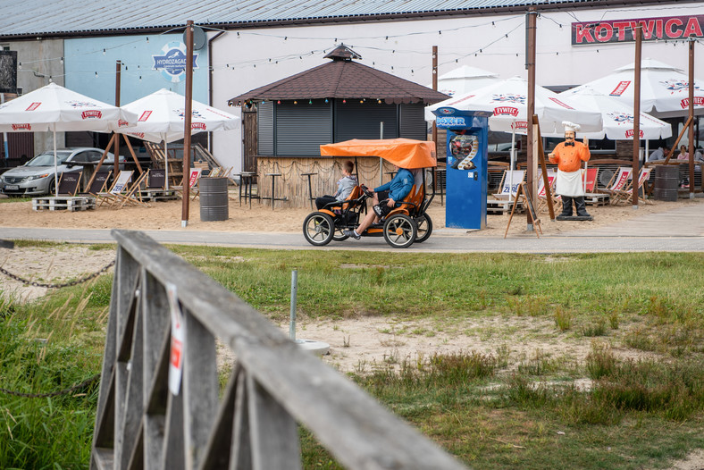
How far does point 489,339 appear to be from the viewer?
7906 millimetres

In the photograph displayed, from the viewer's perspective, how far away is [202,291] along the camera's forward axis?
2.14 metres

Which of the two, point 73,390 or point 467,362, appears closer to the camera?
point 73,390

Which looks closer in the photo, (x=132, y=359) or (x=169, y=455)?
(x=169, y=455)

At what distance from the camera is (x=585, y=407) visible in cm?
564

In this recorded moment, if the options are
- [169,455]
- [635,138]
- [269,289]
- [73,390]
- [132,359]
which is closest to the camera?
[169,455]

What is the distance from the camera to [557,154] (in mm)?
18109

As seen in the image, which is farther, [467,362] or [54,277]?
[54,277]

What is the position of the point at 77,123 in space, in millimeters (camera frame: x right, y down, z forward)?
(-6570, -2660, 21859)

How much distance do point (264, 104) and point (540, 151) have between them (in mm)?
8037

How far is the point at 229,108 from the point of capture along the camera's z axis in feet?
107

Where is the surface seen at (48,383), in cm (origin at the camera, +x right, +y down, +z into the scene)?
(-181, 89, 545)

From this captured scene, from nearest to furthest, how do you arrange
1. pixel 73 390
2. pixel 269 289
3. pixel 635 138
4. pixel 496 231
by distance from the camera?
pixel 73 390, pixel 269 289, pixel 496 231, pixel 635 138

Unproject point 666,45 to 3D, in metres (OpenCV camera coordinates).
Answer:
(9.48, -5.71, 27.50)

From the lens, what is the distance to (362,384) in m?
6.24

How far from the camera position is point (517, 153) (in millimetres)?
27375

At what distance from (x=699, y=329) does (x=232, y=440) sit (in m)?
6.95

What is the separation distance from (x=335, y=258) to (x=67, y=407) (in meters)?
7.53

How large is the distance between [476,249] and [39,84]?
86.4 ft

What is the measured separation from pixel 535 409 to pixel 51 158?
23.9m

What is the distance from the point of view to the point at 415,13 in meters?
30.1

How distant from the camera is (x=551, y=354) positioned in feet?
24.0

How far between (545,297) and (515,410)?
3.82 m
